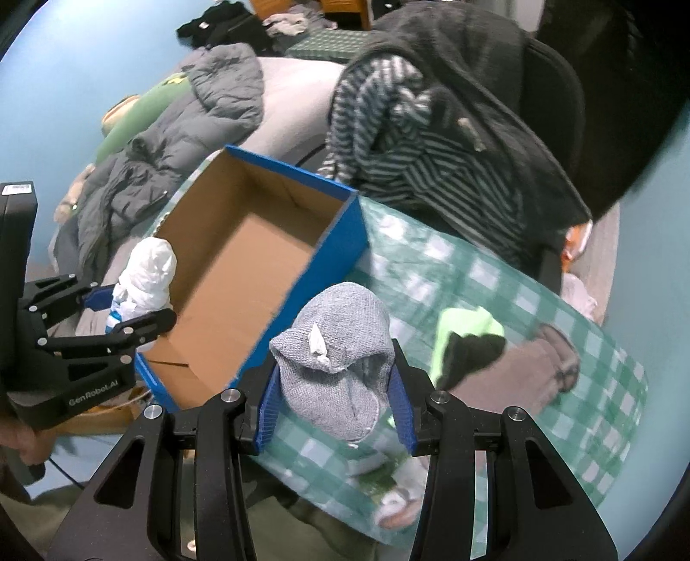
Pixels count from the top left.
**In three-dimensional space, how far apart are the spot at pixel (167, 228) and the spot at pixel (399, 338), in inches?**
13.4 in

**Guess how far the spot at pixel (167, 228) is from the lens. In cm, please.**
31.6 cm

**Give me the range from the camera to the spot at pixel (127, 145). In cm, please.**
72.1 cm

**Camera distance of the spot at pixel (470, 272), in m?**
0.306 m

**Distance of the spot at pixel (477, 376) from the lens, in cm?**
23.7 cm

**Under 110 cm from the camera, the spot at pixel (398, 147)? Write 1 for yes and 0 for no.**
1

